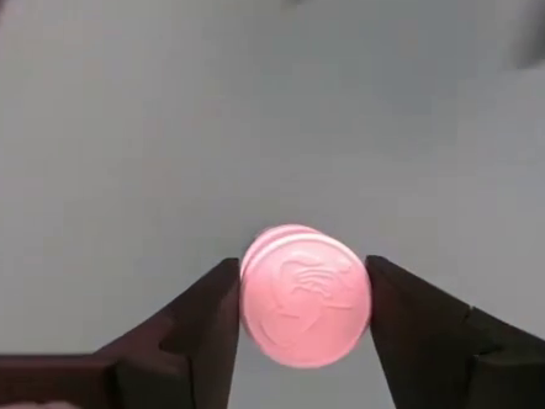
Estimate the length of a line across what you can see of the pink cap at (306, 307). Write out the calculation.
True span ≈ 3.5 cm
Endpoints: (306, 227), (306, 368)
Apparent span = 368 − 227 = 141 px
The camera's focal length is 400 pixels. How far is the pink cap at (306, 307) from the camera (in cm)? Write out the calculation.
Depth = focal length × true span / apparent span = 400 × 3.5 / 141 = 9.9 cm
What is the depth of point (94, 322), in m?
0.171
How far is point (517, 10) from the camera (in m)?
0.187
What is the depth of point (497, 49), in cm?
18.5
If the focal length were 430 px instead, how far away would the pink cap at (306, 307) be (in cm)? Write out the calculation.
Depth = focal length × true span / apparent span = 430 × 3.5 / 141 = 10.7 cm
